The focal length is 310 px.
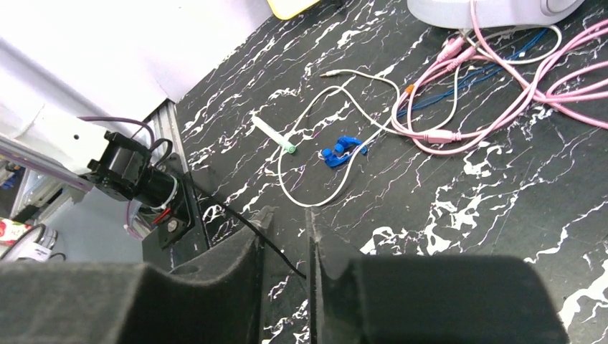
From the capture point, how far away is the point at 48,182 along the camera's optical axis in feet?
2.83

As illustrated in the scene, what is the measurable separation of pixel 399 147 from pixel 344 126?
0.290 feet

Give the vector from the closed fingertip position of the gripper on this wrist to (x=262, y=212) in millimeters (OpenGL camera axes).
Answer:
(-48, -33, -270)

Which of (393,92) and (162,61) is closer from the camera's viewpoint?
(393,92)

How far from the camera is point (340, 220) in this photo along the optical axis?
353mm

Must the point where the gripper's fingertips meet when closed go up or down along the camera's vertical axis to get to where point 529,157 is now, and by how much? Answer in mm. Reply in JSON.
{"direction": "up", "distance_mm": 34}

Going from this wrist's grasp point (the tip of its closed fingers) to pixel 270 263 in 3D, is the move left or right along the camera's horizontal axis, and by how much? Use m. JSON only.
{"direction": "left", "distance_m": 0.033}

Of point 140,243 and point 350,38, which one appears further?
point 140,243

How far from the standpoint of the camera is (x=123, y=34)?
62.9cm

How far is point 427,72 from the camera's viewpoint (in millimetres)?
380

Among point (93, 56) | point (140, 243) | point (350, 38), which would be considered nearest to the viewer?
point (350, 38)

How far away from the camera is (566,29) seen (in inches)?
12.68

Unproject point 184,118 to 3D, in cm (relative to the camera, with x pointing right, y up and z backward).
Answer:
(-25.9, 12.2, -67.0)

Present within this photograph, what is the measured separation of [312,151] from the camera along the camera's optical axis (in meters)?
0.43

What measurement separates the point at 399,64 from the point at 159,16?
0.51 m

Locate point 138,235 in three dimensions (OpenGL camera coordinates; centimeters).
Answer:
(-29.6, -10.7, -54.8)

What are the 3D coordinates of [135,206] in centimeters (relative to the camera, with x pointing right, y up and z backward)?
(-33.0, -6.0, -60.2)

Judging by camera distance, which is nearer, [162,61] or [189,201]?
[189,201]

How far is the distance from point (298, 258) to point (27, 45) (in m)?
0.66

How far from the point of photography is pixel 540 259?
243 millimetres

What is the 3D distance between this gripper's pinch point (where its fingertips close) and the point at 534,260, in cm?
22.0

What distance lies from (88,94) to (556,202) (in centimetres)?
82.7

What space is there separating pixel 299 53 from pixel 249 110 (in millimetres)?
137

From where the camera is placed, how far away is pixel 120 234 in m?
0.58

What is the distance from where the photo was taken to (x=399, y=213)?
0.32 m

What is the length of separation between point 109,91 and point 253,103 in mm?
371

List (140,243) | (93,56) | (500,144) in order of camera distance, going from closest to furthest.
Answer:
(500,144)
(140,243)
(93,56)
